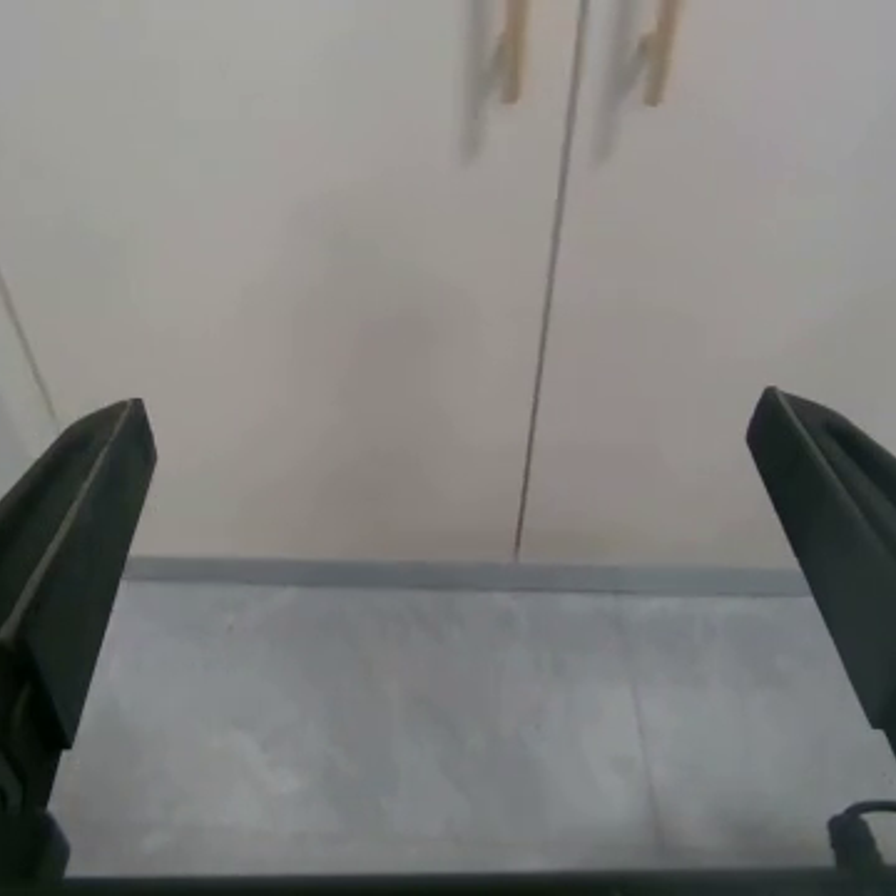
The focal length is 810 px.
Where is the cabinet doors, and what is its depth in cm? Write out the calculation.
Location: (275, 275)
Opposite edges: (6, 280), (546, 280)
Apparent span = 546 - 6 = 540 px
True span: about 37.6 cm
Depth = focal length * true span / apparent span = 810 * 37.6 / 540 = 56.4 cm
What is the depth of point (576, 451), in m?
0.667
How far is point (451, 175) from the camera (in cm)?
50.6
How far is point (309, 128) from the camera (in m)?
0.486
